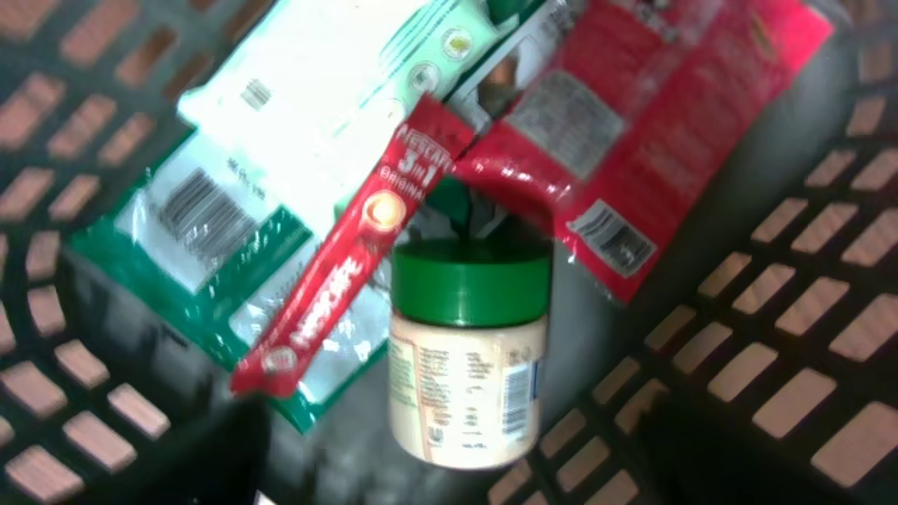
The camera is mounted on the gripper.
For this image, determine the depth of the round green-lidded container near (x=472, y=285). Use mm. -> It's about 163 mm away.
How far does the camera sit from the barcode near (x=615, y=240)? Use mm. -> It's about 210 mm away.
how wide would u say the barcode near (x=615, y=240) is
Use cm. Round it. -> I'd put it at 2 cm.
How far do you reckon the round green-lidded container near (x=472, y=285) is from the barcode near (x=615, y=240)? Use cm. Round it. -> It's about 8 cm.
